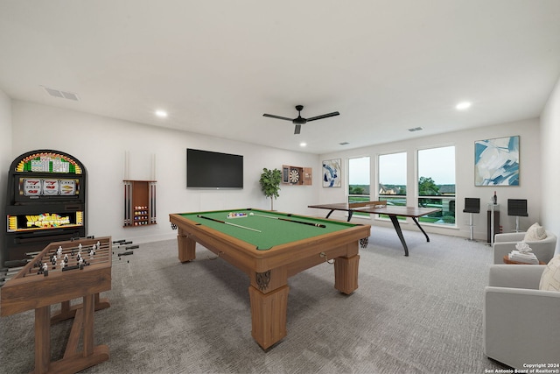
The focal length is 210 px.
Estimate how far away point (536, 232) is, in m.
2.482
